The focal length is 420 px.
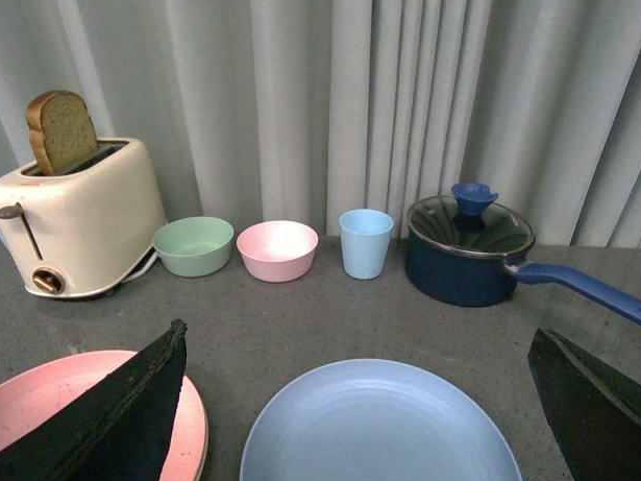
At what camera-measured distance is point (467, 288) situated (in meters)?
0.522

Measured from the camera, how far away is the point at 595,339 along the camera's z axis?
19.15 inches

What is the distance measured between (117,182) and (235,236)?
0.667 feet

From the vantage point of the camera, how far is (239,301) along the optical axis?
0.549 m

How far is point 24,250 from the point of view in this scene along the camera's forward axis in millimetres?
501

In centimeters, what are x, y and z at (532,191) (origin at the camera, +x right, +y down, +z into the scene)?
(34.0, -7.9, 66.4)

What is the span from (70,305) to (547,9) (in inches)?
28.02

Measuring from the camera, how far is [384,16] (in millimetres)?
514

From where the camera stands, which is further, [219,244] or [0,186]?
[219,244]

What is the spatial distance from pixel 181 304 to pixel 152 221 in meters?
0.171

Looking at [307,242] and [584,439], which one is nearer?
[584,439]

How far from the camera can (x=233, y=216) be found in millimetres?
715

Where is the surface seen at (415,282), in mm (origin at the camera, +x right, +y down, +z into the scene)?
(131, 58, 572)

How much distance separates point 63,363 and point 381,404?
12.40 inches

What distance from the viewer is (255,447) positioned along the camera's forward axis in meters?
0.340

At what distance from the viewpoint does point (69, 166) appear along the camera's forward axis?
1.802ft

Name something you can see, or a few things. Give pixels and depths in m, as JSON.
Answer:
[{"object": "light blue plate", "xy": [378, 435], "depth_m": 0.373}, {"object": "pink plate", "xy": [50, 400], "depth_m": 0.389}, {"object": "dark blue lidded pot", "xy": [470, 248], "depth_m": 0.501}]

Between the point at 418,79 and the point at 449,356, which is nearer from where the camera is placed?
the point at 449,356
